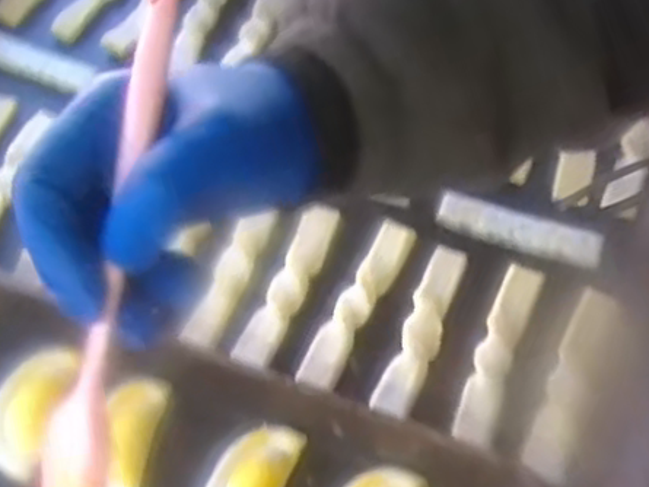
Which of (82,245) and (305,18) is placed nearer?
(82,245)

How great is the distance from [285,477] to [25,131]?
1.117 ft

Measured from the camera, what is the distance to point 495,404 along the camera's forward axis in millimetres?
597

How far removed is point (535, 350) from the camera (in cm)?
61.6

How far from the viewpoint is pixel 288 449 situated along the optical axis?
0.569 meters

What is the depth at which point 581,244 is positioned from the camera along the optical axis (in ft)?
2.166

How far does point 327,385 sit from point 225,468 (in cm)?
9.3

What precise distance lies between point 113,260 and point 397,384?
341 mm

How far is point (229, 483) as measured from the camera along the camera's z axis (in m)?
0.555

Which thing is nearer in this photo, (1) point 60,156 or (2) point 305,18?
(1) point 60,156

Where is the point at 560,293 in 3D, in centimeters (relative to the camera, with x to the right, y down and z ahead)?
(15.9, 3.4, 63.6)

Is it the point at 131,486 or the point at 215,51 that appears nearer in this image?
the point at 131,486

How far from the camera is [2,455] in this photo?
0.560 meters

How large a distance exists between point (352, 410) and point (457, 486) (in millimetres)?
76

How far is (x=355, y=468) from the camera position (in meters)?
0.571

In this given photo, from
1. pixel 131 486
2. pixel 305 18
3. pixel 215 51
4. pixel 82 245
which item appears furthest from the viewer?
pixel 215 51

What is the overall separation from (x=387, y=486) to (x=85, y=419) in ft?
0.922

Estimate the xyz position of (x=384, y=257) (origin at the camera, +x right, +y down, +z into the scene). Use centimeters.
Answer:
(4.1, 0.9, 64.9)

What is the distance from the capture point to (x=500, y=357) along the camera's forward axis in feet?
2.016

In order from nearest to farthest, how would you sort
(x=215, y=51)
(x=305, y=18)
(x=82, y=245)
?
(x=82, y=245) < (x=305, y=18) < (x=215, y=51)

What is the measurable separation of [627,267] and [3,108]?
48.1cm

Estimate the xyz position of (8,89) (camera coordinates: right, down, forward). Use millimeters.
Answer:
(-254, -123, 735)

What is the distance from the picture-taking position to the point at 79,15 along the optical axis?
783mm
